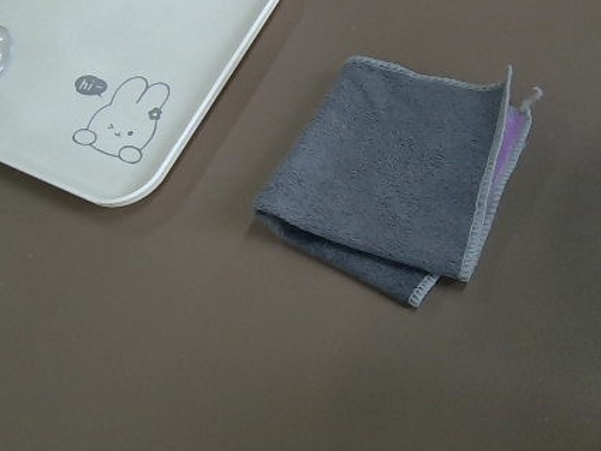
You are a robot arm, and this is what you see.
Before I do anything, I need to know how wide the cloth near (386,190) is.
around 4.7 inches
